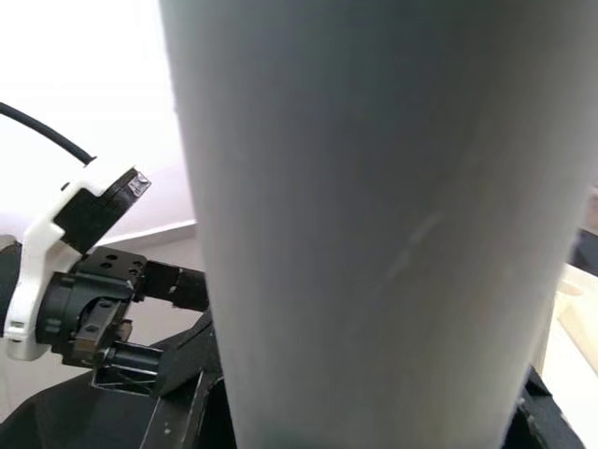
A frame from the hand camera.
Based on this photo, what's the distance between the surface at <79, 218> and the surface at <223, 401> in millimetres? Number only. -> 142
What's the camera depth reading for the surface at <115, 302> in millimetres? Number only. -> 186
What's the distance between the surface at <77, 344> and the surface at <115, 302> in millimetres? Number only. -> 25
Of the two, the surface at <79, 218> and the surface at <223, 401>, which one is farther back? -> surface at <79, 218>
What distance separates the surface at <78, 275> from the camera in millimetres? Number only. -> 174
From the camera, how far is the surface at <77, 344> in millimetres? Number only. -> 180
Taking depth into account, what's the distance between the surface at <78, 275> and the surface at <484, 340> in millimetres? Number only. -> 179
